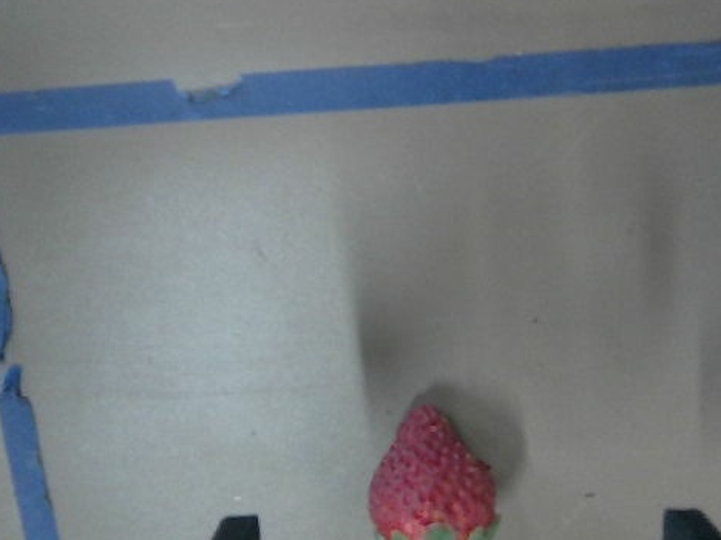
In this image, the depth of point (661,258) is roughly 17.1 cm.
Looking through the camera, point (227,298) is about 18.4 cm away.
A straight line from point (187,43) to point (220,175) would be 3.1 cm long.
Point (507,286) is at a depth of 17.6 cm.
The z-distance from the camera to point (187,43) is 17.1 cm.
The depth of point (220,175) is 17.7 cm.
